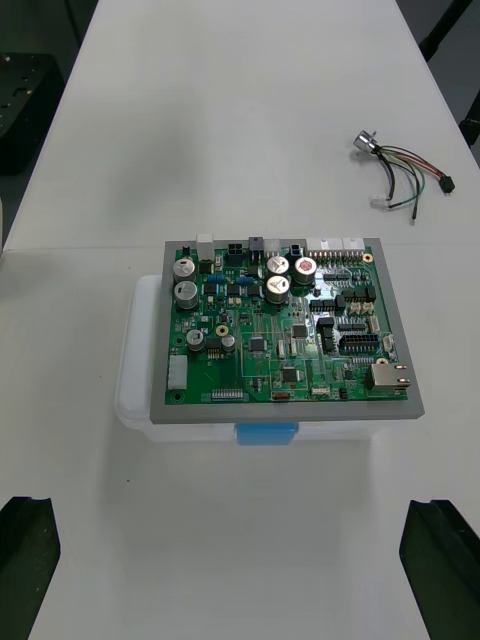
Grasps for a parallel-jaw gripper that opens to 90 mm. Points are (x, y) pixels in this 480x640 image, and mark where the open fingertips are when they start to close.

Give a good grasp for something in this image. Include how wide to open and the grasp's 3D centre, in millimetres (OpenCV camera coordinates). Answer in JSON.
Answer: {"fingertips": [[162, 337], [260, 353]], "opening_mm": 74, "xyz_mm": [-18, 18, 294]}

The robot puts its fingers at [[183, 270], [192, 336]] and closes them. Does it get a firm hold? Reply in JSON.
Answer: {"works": false, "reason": "blocked"}

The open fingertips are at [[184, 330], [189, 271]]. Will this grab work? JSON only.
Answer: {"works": false, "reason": "blocked"}

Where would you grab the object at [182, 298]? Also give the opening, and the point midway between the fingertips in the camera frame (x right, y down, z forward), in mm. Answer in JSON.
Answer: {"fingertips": [[164, 301], [212, 298]], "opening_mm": 38, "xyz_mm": [-37, -17, 312]}

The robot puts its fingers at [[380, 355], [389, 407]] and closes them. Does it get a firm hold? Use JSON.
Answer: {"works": true}

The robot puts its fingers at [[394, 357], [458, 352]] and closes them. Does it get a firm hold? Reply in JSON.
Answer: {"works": false, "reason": "misses"}

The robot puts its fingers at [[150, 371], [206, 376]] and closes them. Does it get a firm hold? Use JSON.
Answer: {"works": true}

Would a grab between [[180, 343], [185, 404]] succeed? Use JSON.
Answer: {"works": false, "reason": "blocked"}

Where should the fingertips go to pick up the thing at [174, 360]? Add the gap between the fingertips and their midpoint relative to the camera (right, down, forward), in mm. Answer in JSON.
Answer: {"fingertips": [[154, 374], [202, 373]], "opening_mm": 35, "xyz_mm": [-40, 38, 284]}

